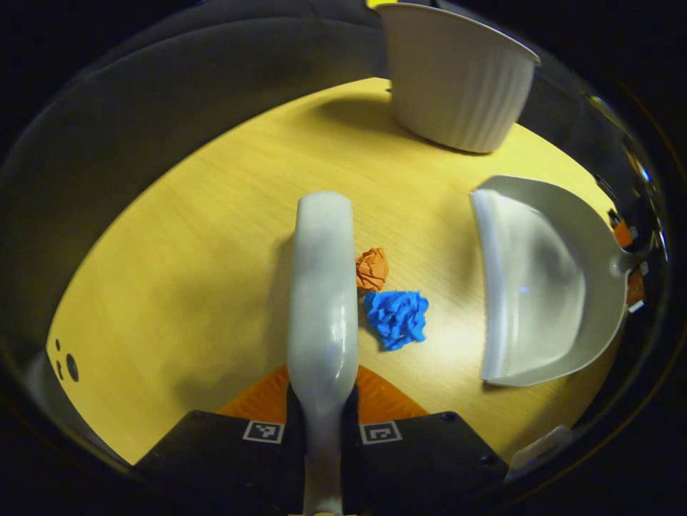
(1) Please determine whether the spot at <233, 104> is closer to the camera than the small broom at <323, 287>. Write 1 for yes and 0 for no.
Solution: 0
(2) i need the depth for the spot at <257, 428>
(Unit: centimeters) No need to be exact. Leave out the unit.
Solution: 6
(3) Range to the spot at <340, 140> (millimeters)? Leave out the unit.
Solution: 254
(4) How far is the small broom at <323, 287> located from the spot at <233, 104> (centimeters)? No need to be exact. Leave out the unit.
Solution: 37
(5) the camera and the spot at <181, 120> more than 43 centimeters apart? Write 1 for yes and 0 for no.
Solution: 0
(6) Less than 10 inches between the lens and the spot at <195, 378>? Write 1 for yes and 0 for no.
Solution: 1
